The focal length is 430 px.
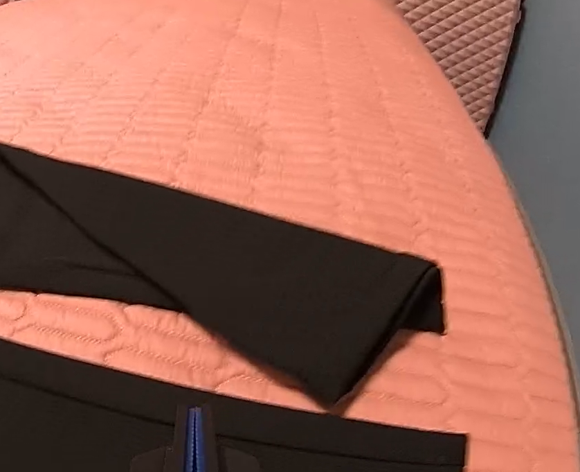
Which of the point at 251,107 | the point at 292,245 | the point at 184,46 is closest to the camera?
the point at 292,245

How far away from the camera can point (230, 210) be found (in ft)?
1.11

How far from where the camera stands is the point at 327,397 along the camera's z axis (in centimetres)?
23.4

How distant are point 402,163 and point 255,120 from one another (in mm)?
155

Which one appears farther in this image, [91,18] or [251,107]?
[91,18]

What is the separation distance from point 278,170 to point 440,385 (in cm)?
21.8

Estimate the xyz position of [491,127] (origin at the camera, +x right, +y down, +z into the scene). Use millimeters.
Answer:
(677, -379, 1318)

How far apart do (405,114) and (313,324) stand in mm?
330

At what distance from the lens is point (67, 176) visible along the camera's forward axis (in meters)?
0.35

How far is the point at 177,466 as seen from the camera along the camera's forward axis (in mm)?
84

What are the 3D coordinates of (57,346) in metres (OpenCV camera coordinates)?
(-0.144, 0.066, 0.238)

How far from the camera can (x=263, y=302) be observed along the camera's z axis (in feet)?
0.92

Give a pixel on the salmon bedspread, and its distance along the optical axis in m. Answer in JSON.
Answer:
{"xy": [197, 98], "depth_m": 0.474}

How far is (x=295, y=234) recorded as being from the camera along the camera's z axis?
32.8 cm

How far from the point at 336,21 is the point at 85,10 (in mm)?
510

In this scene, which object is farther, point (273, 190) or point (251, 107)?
point (251, 107)

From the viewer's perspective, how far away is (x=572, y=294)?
83.6cm

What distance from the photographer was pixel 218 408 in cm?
22.4
